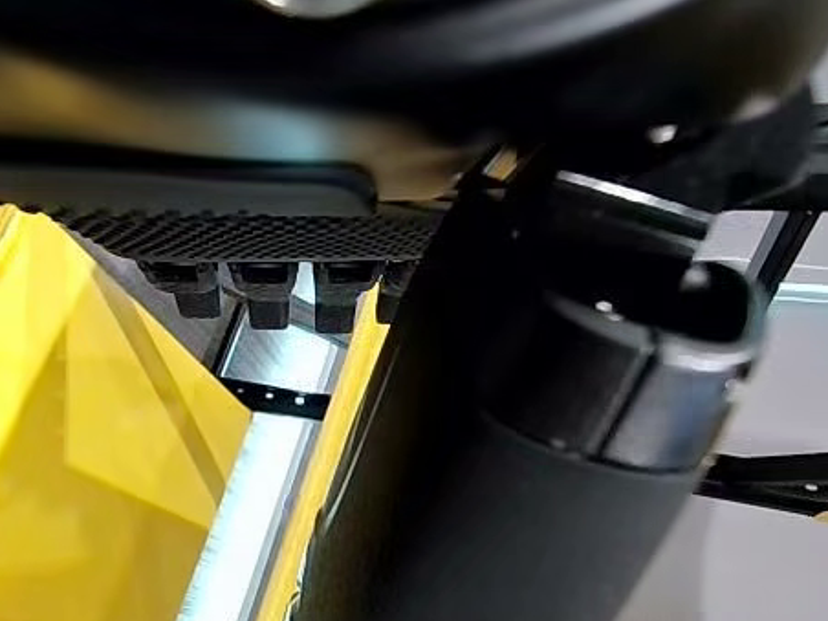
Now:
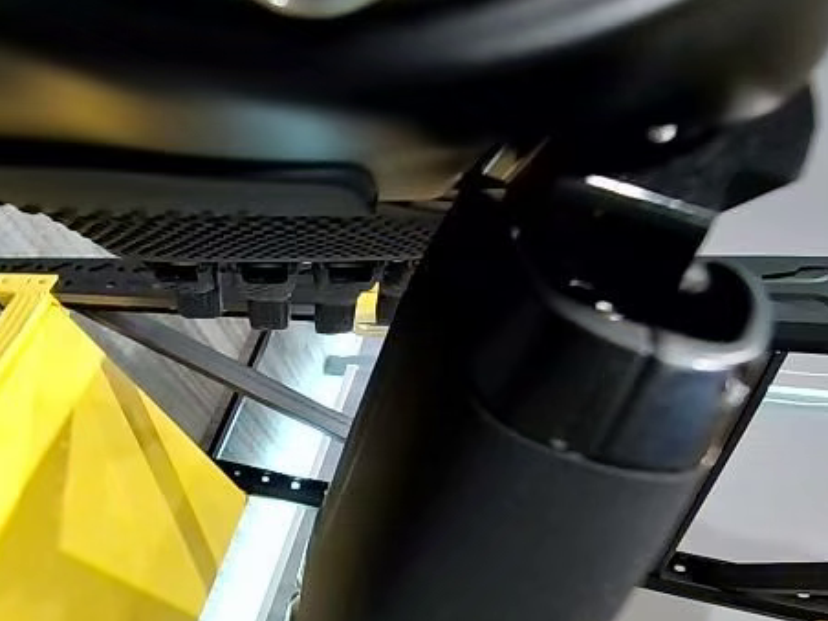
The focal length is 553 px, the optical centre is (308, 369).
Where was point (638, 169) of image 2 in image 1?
on the gripper
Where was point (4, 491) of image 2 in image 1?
[4, 405]
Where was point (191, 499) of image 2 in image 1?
[195, 416]
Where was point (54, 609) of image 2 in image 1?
[66, 518]
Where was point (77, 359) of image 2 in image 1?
[67, 267]
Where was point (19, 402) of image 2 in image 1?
[10, 313]
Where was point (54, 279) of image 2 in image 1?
hidden
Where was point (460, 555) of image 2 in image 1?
on the gripper
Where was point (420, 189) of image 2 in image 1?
on the gripper
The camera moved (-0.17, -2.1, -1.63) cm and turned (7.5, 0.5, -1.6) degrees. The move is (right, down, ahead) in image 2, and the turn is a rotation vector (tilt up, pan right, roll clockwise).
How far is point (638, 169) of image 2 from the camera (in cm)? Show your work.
In image 1: it moves with the camera, so can't triangulate
Depth by eye: about 5.3 cm
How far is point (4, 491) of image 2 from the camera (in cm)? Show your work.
In image 1: (4, 405)
Lens distortion: small
Without the rotation = (4, 405) rotated by (-7.5, -0.5, 1.6) degrees = (-9, 470)
Shift in y = 470 - 491 = -21 px
Pixels from centre = 470 - 369 = 101 px
Depth = (focal length * move down - pixels from centre * move ahead) / shift = (553 * (-2.1) - 101 * (-1.63)) / (-21) = (-1161.3 - (-164.63)) / (-21) = -996.67 / (-21) = 47.5 cm
